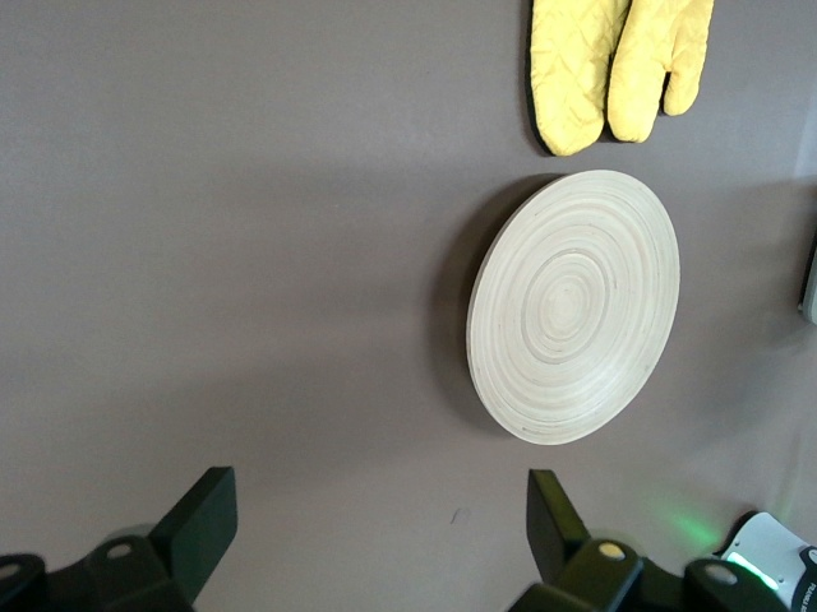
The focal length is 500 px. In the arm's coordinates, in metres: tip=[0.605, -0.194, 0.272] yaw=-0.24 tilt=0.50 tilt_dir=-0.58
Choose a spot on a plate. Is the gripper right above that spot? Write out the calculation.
Plate: at (575, 307)
Spot straight below the gripper: (244, 316)
Error right in the picture ≈ 0.353 m
Error up in the picture ≈ -0.036 m
Picture right, in the arm's axes = (cos(yaw), sin(yaw)) = (cos(-0.24), sin(-0.24)) = (0.971, -0.238)
Picture up, in the arm's axes = (-sin(yaw), cos(yaw)) = (0.238, 0.971)
Move = error right × picture right + error up × picture up = 0.353 × (0.971, -0.238) + (-0.036) × (0.238, 0.971) = (0.334, -0.119) m
Target = tip + move = (0.605, -0.194) + (0.334, -0.119) = (0.939, -0.313) m
Distance to move = √(0.334² + (-0.119)²) = 0.355 m
Lined up (within 0.02 m)? 0.355 ≥ 0.02, so no
